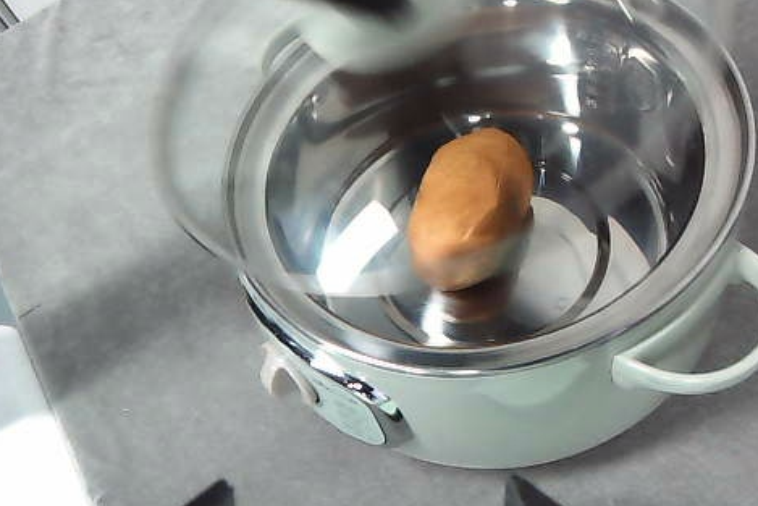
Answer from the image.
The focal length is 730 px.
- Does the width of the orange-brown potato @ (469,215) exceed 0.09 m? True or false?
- False
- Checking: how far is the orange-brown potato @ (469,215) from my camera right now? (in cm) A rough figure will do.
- Around 36 cm
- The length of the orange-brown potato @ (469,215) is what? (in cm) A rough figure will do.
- Around 9 cm
